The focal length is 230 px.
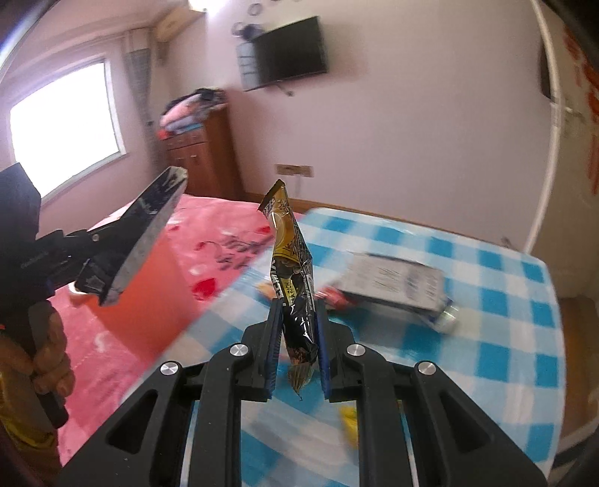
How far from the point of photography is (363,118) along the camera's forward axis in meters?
1.234

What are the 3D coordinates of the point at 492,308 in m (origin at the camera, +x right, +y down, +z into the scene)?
(0.298, 0.094, 0.258)

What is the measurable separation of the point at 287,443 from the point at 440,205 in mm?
1479

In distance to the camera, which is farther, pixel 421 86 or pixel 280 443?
pixel 421 86

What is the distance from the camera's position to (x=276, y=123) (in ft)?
5.255

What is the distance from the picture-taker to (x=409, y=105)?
40.34 inches

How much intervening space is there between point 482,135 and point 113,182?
10.842 feet

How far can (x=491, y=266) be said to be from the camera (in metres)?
0.325

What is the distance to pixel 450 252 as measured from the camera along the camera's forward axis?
1.235 feet

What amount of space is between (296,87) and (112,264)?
5.442ft

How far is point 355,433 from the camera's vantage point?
0.513 ft

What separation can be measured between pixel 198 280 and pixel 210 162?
1599 mm

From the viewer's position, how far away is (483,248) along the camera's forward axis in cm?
36.6

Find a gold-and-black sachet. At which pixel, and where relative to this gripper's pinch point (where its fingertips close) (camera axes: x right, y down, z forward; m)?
(294,270), offset (-0.005, -0.025, -0.006)

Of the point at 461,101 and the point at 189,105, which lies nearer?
the point at 461,101

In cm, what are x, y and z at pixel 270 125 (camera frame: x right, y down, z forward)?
(-25.1, -97.3, 164.5)

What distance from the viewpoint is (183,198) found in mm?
1130

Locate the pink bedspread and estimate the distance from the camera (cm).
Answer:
(124, 360), 36.6 cm

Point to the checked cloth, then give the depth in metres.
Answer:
(487, 330), 0.234 metres
